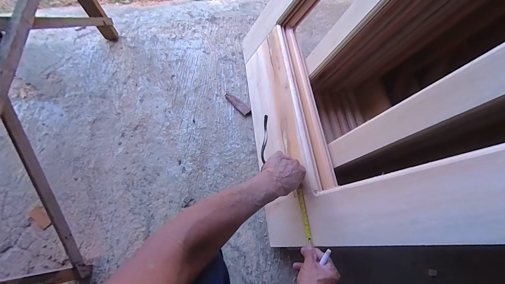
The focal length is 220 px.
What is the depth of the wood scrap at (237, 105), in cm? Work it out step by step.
Endpoints: (225, 93), (249, 114)
Real size ≈ 11.9 cm
Apparent size = √((249 − 225)² + (114 − 93)²) = 32 px
Depth = focal length × real size ÷ apparent size = 220 × 11.9 ÷ 32 = 81.8 cm
